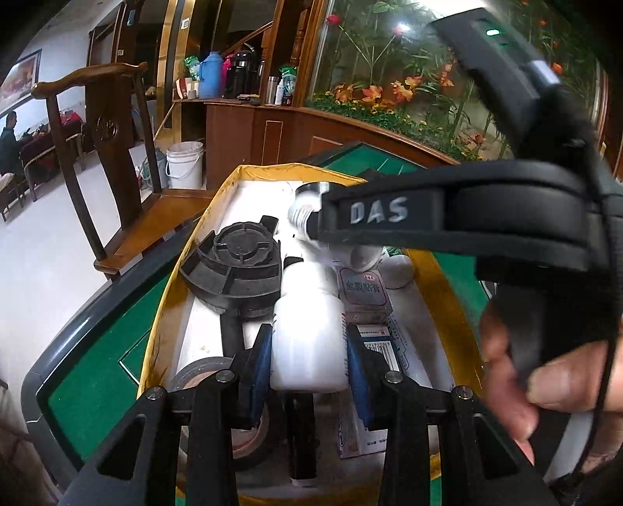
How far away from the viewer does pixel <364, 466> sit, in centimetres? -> 9.9
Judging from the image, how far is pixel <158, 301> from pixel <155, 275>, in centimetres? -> 2.4
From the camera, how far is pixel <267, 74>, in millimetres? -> 1075
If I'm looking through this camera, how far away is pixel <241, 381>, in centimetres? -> 7.4
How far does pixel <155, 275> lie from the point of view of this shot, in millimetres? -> 167
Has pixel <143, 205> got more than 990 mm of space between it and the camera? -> No
